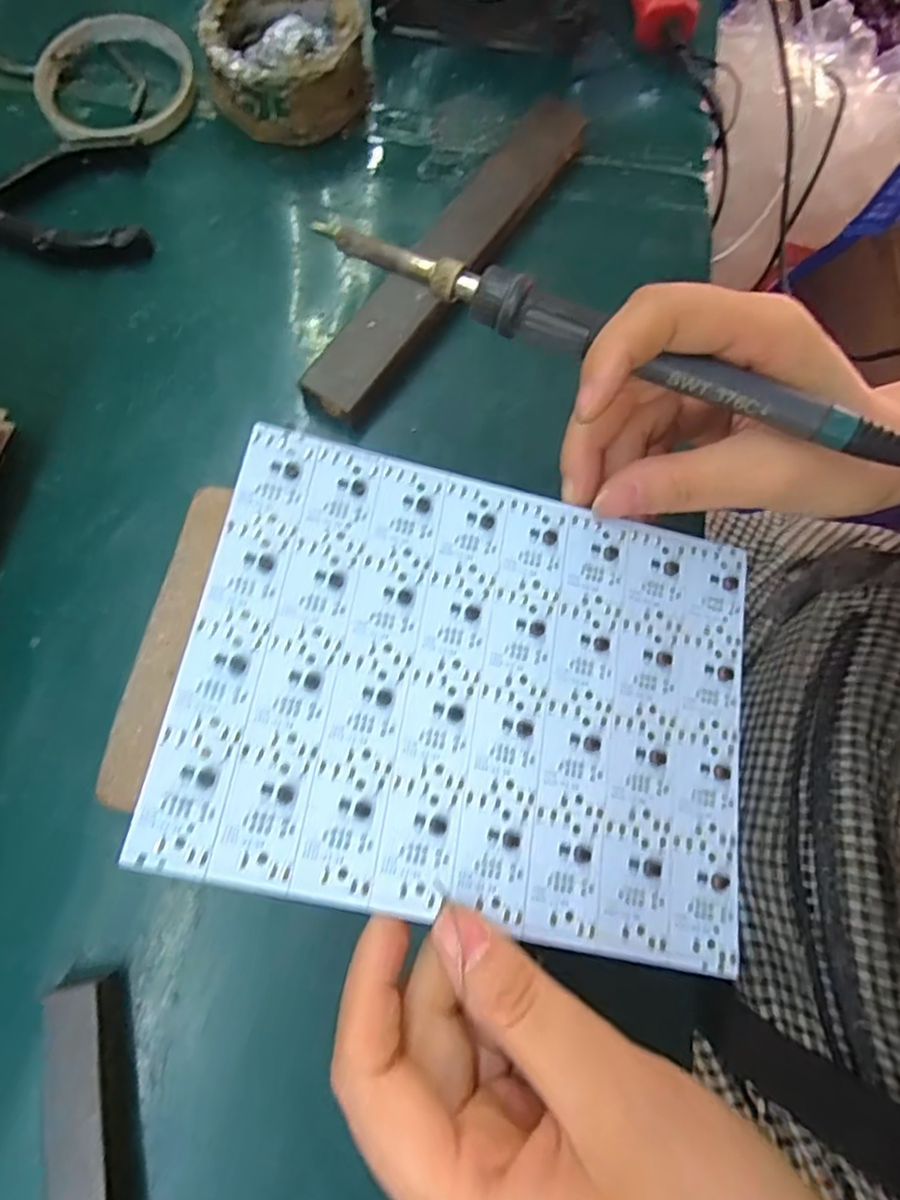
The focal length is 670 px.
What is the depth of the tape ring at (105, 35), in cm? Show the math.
Edge pixels: (32, 80), (196, 80)
True size ≈ 9.1 cm
Apparent size = 196 - 32 = 164 px
Distance = focal length · true size / apparent size = 670 · 9.1 / 164 = 37.2 cm
